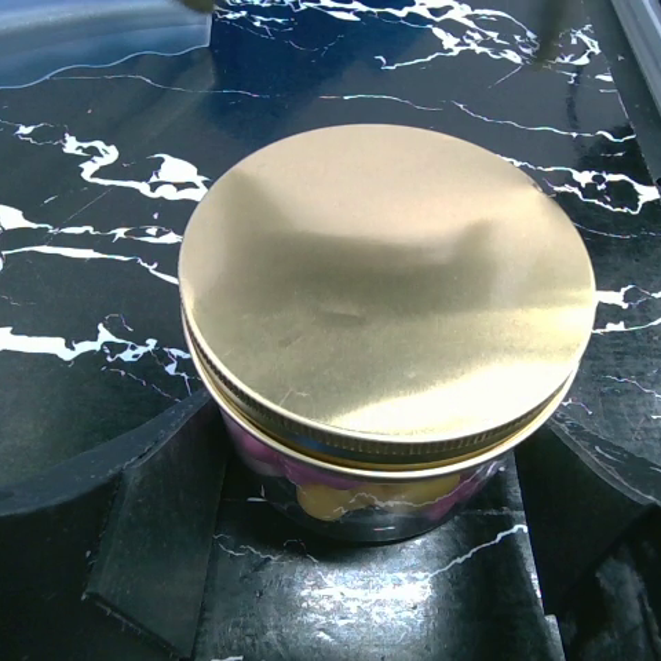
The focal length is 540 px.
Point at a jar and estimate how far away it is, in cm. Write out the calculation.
Pixel: (387, 289)
Edges: (224, 173), (513, 447)
Size in pixels = sqrt((513 - 224)^2 + (447 - 173)^2) = 398 px
Actual size: about 7.9 cm
Distance from the camera = focal length * actual size / size in pixels = 540 * 7.9 / 398 = 10.7 cm
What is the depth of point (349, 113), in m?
0.233
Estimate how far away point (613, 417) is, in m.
0.171
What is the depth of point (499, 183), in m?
0.117
